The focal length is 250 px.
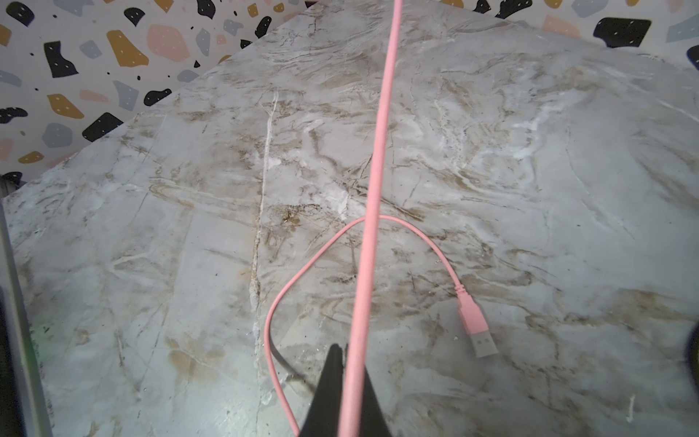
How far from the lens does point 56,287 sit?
0.255m

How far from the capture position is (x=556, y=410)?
165 millimetres

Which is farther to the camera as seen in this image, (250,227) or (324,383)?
(250,227)

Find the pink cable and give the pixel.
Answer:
(378, 152)

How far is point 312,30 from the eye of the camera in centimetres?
45.0

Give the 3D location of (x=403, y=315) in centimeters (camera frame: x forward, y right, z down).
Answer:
(20.4, 4.9, 7.7)

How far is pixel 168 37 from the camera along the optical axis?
1.395 feet

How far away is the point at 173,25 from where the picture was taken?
0.420 m

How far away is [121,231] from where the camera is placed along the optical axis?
0.280 meters

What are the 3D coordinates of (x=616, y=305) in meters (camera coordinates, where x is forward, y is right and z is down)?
(0.190, 0.211, 0.065)

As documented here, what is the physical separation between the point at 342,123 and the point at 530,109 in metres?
0.230

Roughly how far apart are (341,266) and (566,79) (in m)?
0.366

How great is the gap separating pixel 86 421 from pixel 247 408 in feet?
0.430

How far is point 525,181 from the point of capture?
25.1cm

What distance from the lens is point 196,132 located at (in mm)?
349

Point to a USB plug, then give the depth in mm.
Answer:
(476, 333), 192 mm

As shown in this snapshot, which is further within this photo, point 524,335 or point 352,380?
point 524,335

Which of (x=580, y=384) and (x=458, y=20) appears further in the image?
(x=458, y=20)

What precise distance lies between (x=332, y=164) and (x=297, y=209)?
0.068 m
